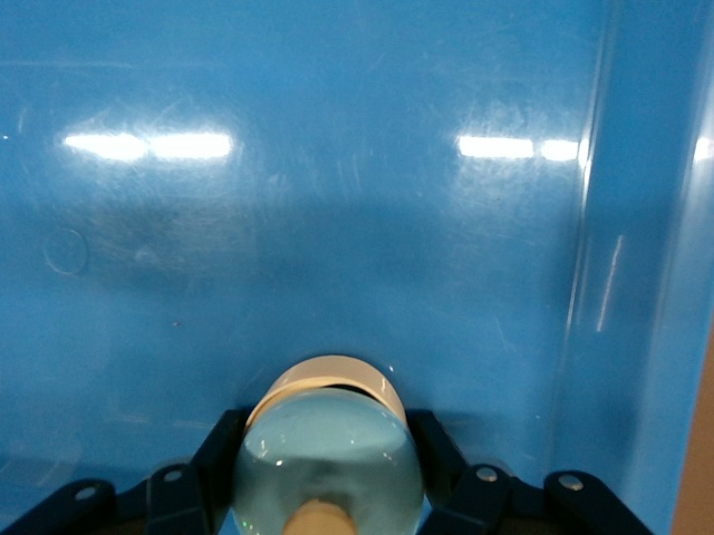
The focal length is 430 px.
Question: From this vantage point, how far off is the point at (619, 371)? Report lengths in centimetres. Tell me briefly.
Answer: Its depth is about 12.1 cm.

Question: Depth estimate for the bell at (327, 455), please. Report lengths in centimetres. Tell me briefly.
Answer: It's 11.9 cm away.

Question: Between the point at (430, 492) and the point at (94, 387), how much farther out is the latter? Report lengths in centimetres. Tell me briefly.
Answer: 3.4 cm, approximately.

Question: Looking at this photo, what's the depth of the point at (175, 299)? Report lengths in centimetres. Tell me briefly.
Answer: Approximately 15.1 cm.

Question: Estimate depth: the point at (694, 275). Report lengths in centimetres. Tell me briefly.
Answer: 10.8 cm.

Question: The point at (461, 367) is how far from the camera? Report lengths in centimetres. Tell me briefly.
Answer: That's 14.6 cm.

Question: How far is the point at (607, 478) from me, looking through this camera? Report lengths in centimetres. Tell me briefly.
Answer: Approximately 12.4 cm.

